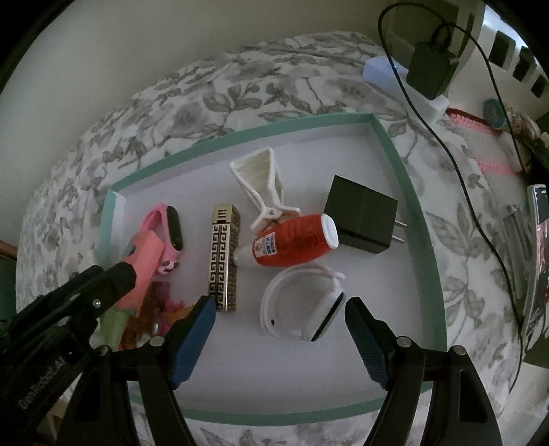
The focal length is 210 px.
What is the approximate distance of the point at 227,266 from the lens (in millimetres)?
145

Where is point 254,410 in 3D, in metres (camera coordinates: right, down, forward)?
(-0.019, 0.141, 0.134)

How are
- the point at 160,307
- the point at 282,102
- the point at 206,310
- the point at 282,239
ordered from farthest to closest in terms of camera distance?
the point at 282,102 > the point at 160,307 > the point at 282,239 > the point at 206,310

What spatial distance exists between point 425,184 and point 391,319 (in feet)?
0.420

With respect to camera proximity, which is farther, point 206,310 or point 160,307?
point 160,307

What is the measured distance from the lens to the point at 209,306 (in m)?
0.104

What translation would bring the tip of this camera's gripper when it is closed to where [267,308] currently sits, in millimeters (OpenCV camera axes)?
(-8, 8, 8)

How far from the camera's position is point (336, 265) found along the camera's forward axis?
154 mm

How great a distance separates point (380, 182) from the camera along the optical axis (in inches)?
6.42

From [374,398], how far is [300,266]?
12.8 cm

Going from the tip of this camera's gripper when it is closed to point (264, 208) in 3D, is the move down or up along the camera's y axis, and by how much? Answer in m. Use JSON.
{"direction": "up", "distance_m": 0.058}

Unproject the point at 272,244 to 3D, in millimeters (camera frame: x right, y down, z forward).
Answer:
(-3, 1, 129)

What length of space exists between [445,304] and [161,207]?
26.5 centimetres

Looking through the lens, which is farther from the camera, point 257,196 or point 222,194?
point 222,194

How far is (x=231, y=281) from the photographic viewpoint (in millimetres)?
150

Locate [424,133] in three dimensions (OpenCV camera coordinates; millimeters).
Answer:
(165, -122, 173)

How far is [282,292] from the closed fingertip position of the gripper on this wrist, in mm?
25

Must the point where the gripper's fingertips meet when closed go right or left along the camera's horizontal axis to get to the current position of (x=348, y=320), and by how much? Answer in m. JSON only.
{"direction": "right", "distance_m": 0.037}

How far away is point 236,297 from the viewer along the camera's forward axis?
6.24 inches

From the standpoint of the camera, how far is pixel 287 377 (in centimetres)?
13.8

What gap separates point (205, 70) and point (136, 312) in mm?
372

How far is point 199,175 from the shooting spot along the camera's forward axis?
192mm

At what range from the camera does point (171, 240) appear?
15.9 centimetres

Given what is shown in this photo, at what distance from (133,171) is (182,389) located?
25.1 cm

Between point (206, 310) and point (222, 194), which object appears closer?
point (206, 310)

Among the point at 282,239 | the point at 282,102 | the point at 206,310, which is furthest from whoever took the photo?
the point at 282,102

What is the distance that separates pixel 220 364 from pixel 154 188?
0.626 ft
